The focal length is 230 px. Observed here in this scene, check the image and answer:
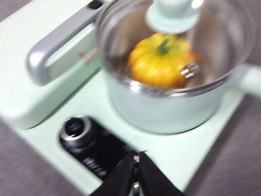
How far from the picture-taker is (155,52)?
27.1 centimetres

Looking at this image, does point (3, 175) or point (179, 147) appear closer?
point (179, 147)

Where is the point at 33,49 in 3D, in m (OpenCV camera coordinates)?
(-0.110, -0.056, 0.266)

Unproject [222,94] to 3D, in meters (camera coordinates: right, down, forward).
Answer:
(0.097, -0.003, 0.240)

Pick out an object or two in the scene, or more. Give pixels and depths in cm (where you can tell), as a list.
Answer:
- yellow pumpkin [159,61]: 26.1 cm
- glass lid [174,12]
- small steamer [172,101]: 21.1 cm

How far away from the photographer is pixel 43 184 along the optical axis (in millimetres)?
307

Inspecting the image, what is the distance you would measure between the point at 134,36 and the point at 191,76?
8.9cm

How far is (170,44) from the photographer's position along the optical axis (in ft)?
0.905

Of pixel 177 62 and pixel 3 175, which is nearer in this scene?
pixel 177 62

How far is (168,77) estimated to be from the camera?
0.257 metres

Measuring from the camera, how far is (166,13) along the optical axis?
0.217 metres

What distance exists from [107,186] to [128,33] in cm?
23.5

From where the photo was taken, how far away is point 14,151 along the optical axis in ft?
1.103

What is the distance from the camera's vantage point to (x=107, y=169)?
0.253m

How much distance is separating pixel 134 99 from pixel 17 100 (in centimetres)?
14.6

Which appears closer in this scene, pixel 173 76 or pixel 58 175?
pixel 173 76

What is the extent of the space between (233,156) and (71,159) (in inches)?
8.40

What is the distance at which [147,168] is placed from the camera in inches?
3.89
